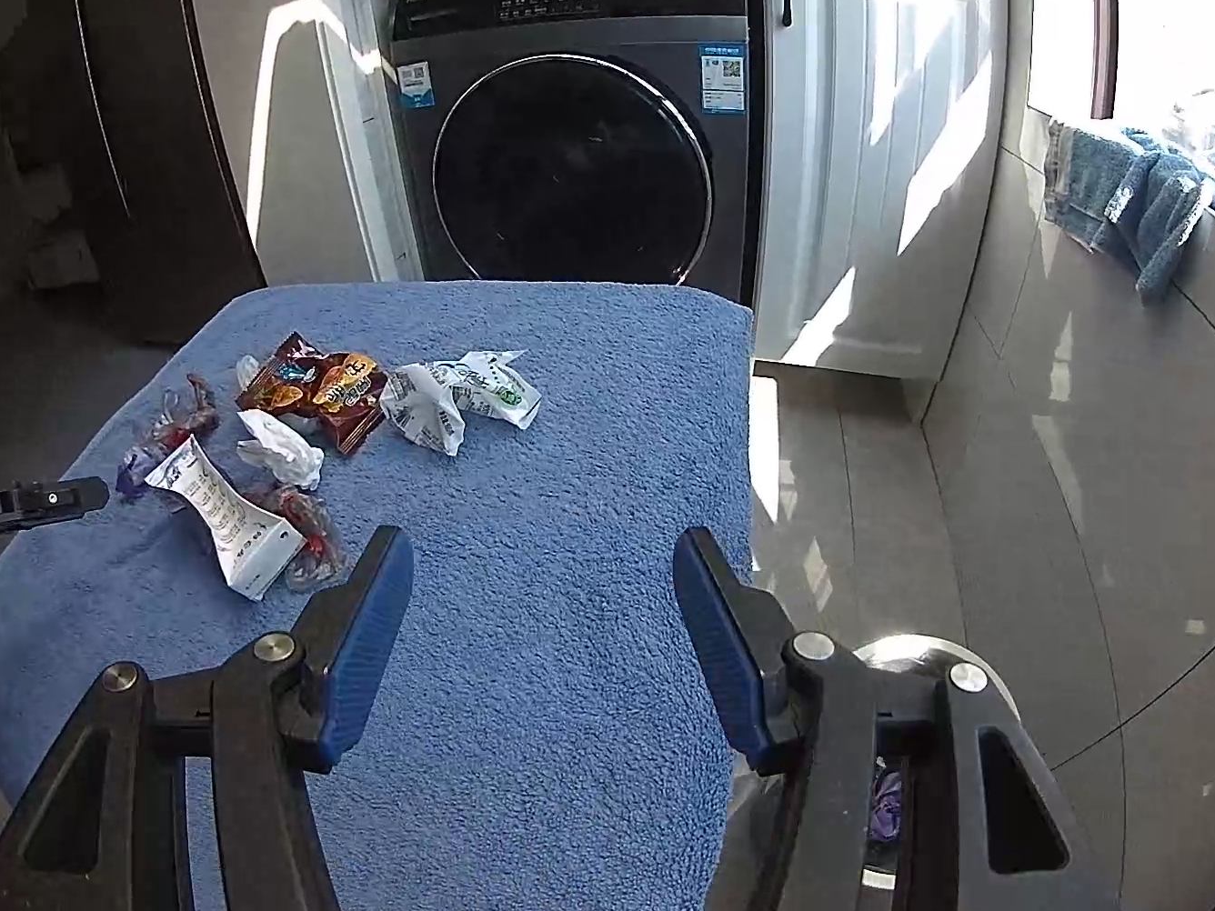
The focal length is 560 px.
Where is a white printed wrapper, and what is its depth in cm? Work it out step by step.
Pixel: (423, 397)
Opposite edges: (387, 419), (534, 389)
Span in pixels = √((534 - 387)² + (419 - 389)²) = 150 px
Actual span ≈ 10.9 cm
Depth = focal length × actual span / span in pixels = 560 × 10.9 / 150 = 40.7 cm
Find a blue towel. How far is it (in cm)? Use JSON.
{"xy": [534, 783], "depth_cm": 20.7}
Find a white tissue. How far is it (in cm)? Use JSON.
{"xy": [276, 446], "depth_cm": 33.4}
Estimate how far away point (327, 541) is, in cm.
30.8
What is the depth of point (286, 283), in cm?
112.8
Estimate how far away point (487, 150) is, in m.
0.863
